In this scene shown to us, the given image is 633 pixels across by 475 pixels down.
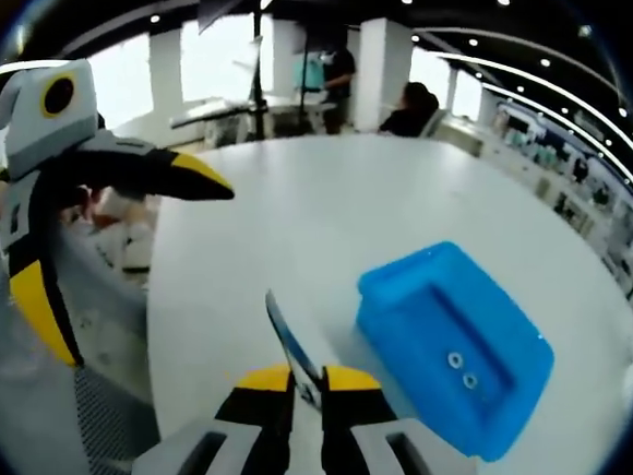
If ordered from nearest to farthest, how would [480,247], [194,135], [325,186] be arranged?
[480,247] < [325,186] < [194,135]

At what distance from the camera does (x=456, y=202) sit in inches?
16.40

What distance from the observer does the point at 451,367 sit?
15.3 cm

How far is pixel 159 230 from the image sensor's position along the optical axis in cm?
28.5

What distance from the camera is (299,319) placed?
7.67 inches

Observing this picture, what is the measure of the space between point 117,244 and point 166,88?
3.538 m

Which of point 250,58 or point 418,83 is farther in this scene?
point 418,83

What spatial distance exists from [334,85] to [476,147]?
6.997 feet

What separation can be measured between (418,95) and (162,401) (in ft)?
5.510

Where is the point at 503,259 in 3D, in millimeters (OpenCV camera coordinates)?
(301, 29, 280)

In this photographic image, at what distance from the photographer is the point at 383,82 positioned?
283.9 centimetres

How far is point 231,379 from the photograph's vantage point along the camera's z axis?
0.144 meters

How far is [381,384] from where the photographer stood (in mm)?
148

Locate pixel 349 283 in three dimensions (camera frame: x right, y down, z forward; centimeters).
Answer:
(3.4, 4.7, 23.2)

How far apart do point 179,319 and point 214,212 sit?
0.189 m

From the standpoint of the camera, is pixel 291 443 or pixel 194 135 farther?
pixel 194 135

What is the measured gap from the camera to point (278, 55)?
2936 mm

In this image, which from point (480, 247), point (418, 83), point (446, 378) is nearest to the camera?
point (446, 378)

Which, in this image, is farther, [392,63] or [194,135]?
[194,135]

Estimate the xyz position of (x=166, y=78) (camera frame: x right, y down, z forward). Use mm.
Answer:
(-2301, -2588, 2415)

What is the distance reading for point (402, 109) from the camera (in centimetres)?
132.4

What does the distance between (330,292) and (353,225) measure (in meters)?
0.122

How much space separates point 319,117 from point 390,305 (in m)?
2.303
